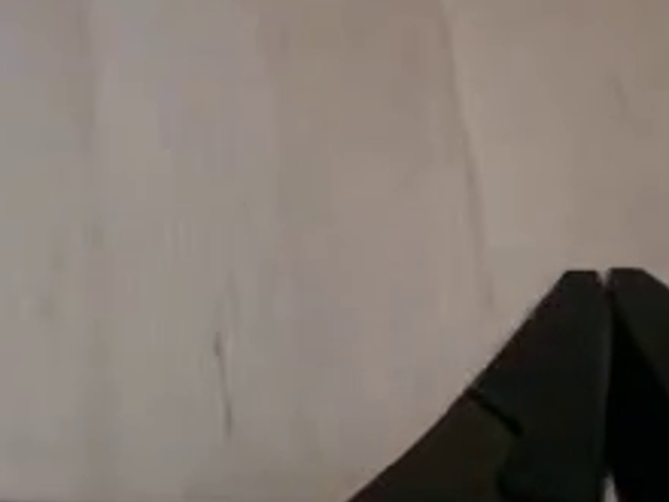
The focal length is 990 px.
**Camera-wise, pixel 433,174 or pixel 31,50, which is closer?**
pixel 433,174

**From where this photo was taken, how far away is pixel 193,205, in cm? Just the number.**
24.7

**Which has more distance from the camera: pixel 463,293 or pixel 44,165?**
pixel 44,165

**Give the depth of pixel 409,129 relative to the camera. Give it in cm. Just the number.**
23.3

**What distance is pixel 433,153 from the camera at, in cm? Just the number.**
23.0

